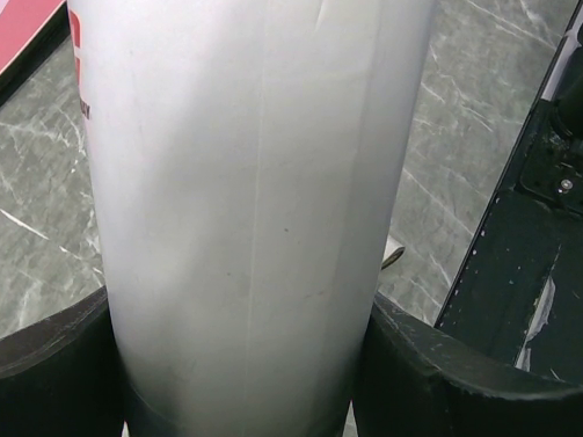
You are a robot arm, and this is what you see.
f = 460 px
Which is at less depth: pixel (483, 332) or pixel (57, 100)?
pixel (483, 332)

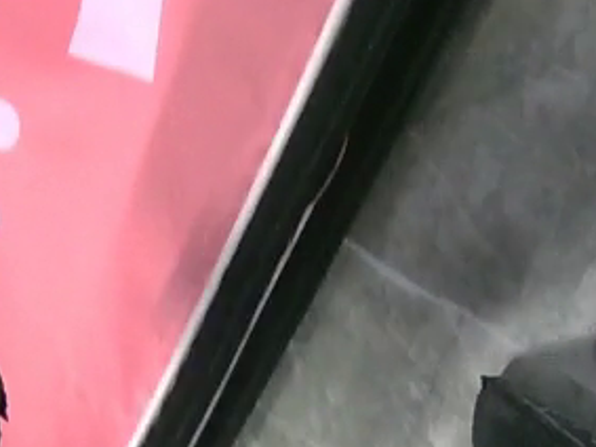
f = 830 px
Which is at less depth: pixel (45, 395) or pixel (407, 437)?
pixel (407, 437)

